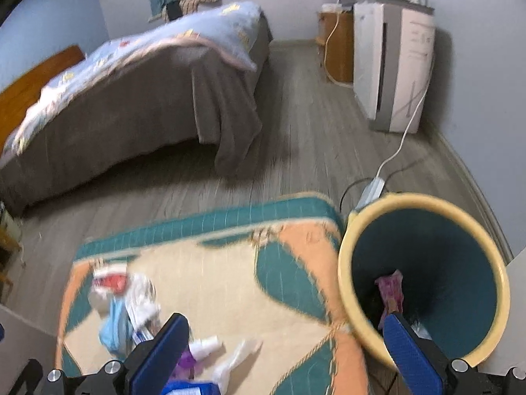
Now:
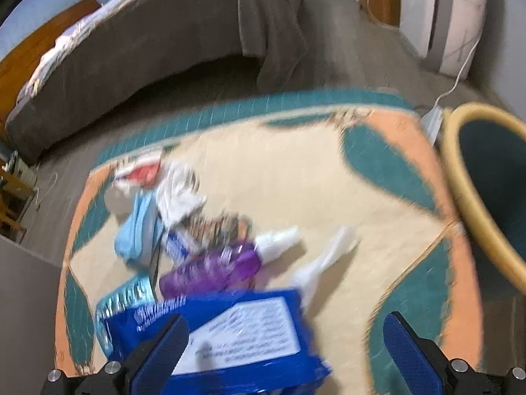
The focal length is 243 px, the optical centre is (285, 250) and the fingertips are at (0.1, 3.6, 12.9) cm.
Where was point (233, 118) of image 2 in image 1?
[178, 234]
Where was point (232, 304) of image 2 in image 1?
[171, 390]
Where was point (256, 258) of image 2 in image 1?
[191, 357]
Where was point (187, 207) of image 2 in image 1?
[148, 314]
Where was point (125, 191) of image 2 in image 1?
[102, 296]
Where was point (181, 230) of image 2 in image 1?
[145, 330]
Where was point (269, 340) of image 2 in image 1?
out of view
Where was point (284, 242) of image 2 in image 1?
[208, 347]
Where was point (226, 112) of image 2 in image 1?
[173, 228]
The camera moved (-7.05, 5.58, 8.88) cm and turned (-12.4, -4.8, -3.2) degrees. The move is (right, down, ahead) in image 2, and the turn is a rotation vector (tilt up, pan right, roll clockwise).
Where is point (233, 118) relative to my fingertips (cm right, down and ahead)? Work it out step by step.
Match in image 1: (178, 234)
Lens distortion: too large to triangulate
Depth ≈ 26.8 cm
Right of the camera ≈ -6.6 cm
Down from the camera ≈ -16.5 cm
From the fingertips = (right, down, depth) − fingertips = (-6.6, -16.5, 26.8) − (0.1, 3.6, 12.9) = (-6.7, -20.1, 13.9) cm
Between the fingers? no
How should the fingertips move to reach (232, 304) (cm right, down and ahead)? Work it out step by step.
Match in image 1: (171, 390)
Lens distortion: too large to triangulate
Depth ≈ 13.9 cm
Right of the camera = (x − centre x) × depth ÷ focal length = (232 − 285) × 13.9 ÷ 243 = -3.0 cm
Down from the camera = (y − centre y) × depth ÷ focal length = (304 − 250) × 13.9 ÷ 243 = 3.1 cm
From the fingertips = (right, down, depth) − fingertips = (-3.0, 3.1, 13.9) − (0.1, 3.6, 12.9) = (-3.1, -0.5, 1.0) cm
Between the fingers? maybe
